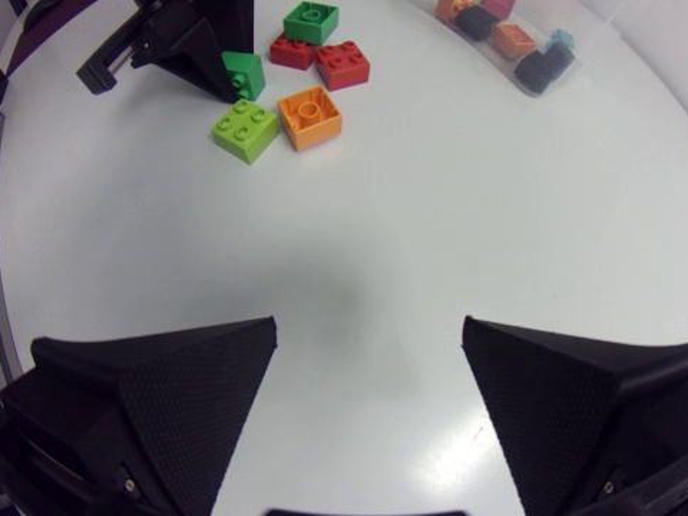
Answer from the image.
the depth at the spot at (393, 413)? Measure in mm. The spot at (393, 413) sits about 163 mm away.
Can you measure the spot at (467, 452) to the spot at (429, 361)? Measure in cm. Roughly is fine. approx 6 cm
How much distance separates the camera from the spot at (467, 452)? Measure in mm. It's roughly 156 mm from the lens.
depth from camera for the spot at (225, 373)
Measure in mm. 76 mm from the camera.
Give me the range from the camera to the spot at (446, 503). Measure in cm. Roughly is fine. Roughly 15 cm.
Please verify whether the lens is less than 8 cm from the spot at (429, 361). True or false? false
